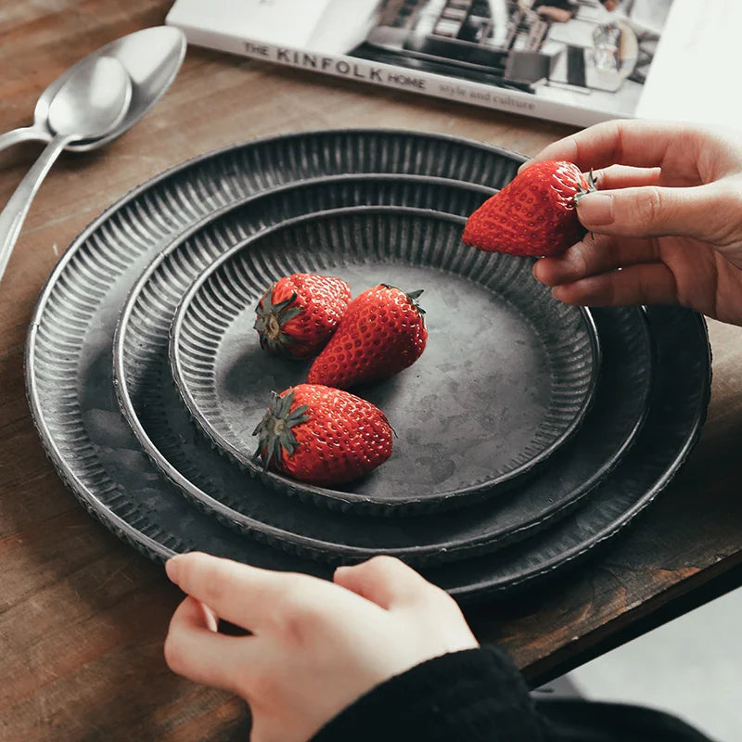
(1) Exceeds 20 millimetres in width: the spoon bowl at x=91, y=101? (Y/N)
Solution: Y.
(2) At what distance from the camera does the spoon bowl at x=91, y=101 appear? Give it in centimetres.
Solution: 64 centimetres.
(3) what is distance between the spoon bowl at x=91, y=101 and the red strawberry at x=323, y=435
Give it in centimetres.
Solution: 25 centimetres.
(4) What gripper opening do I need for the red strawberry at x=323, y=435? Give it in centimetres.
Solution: 4 centimetres.
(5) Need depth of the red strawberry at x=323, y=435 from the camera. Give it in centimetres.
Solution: 48 centimetres.
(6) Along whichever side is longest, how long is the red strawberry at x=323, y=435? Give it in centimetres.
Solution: 5 centimetres.
